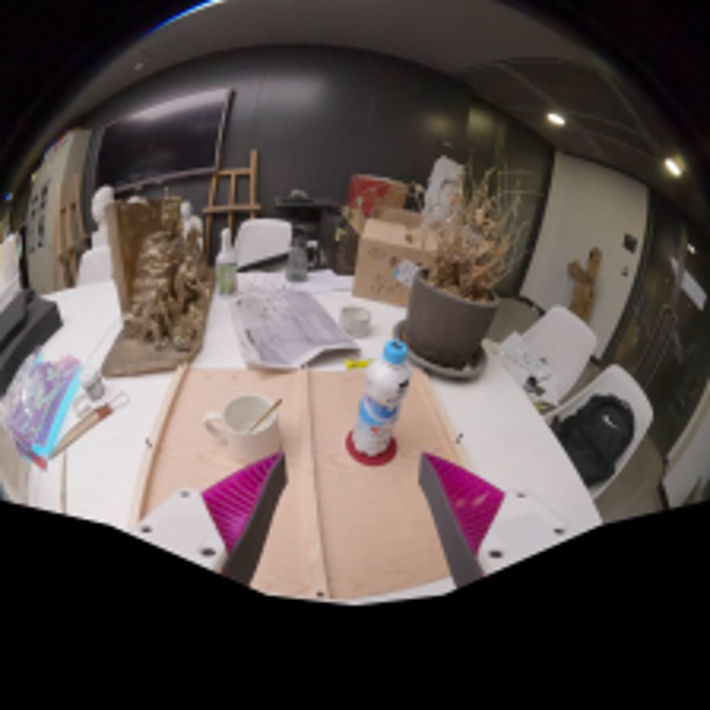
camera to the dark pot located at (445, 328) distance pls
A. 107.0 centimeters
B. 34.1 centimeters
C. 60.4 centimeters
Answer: C. 60.4 centimeters
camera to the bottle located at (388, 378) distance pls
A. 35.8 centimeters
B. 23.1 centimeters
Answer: A. 35.8 centimeters
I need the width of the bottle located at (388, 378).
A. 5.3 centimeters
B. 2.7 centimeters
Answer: A. 5.3 centimeters
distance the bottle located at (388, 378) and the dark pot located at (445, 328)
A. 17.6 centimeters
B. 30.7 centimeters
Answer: B. 30.7 centimeters
